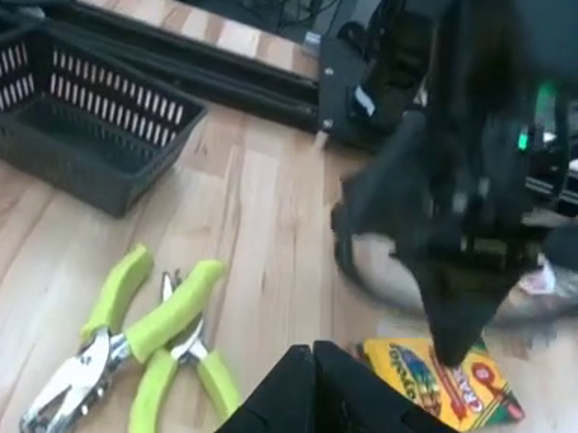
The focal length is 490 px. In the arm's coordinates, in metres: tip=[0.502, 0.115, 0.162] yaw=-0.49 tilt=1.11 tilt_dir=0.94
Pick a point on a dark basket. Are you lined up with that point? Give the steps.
Dark basket: at (58, 107)
Spot straight below the gripper: below the image
Offset right in the image ≈ -0.151 m
Offset up in the image ≈ 0.314 m
Image right, in the arm's axes = (cos(yaw), sin(yaw)) = (cos(-0.49), sin(-0.49)) = (0.882, -0.471)
Image up, in the arm's axes = (-sin(yaw), cos(yaw)) = (0.471, 0.882)
Move = offset right × image right + offset up × image up = -0.151 × (0.882, -0.471) + 0.314 × (0.471, 0.882) = (0.015, 0.348) m
Target = tip + move = (0.502, 0.115) + (0.015, 0.348) = (0.517, 0.463) m
Length of the move = √(0.015² + 0.348²) = 0.348 m
Lined up (within 0.02 m)? 0.348 ≥ 0.02, so no
